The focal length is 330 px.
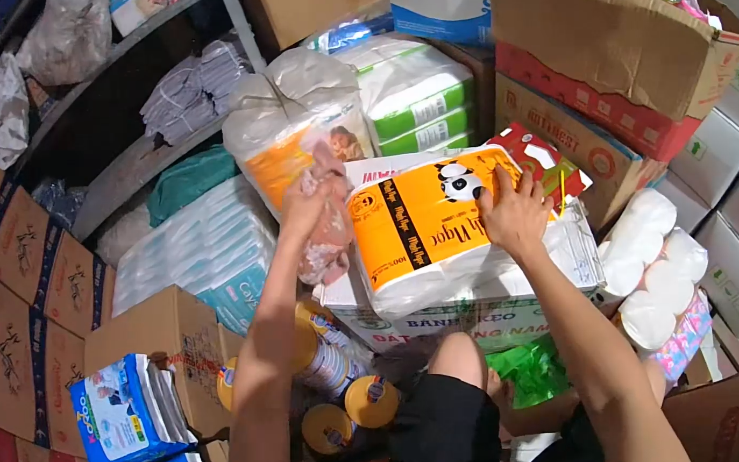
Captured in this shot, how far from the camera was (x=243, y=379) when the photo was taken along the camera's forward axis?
31.1 cm

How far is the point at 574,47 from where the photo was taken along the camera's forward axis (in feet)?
1.32

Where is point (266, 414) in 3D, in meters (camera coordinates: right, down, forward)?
(-0.117, 0.191, 0.302)

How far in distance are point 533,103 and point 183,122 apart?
1098 mm

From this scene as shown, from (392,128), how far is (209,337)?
0.74m

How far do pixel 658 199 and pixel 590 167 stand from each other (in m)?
0.23

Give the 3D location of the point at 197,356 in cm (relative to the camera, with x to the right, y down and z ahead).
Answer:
(-44.5, 30.6, 70.9)

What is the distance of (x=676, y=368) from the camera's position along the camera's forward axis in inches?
18.93

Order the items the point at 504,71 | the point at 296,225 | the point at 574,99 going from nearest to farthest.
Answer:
1. the point at 296,225
2. the point at 574,99
3. the point at 504,71

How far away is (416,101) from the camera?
0.74 metres

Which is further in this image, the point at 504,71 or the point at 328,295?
the point at 504,71

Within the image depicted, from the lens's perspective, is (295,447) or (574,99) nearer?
(574,99)

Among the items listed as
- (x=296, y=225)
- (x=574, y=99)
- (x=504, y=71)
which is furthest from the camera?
(x=504, y=71)

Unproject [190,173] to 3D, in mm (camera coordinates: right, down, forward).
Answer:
(-723, -224, 1175)

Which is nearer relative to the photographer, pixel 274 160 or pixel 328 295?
pixel 328 295

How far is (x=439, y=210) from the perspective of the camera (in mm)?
462

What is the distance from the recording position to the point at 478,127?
97.6cm

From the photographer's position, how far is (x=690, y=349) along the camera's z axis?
496mm

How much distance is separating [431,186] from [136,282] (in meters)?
1.15

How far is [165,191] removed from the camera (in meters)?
1.18

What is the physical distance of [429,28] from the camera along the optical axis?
77.9 centimetres

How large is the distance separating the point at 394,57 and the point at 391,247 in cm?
62.9

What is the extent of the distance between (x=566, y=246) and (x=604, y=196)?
0.560 feet
